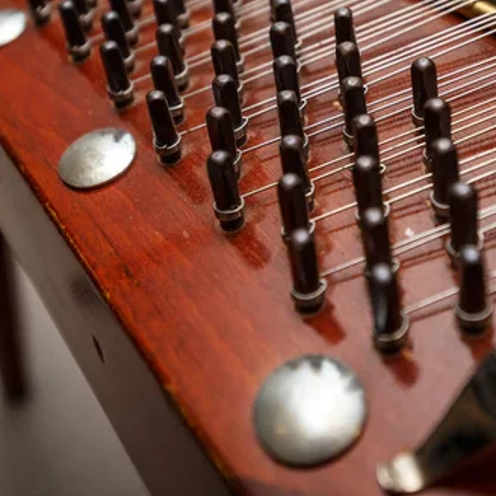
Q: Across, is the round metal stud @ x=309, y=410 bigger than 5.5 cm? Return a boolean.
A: false
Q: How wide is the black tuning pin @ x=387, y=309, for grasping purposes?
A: I'd estimate 0.8 cm.
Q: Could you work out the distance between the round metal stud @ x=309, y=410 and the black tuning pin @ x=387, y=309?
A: Around 3.3 cm, point to point.
